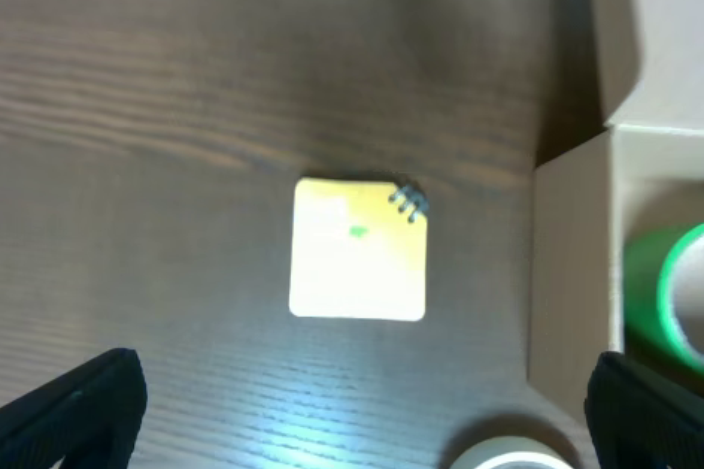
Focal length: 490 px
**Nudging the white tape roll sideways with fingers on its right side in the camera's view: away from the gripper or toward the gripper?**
toward the gripper

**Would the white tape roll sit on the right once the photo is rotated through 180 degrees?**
no

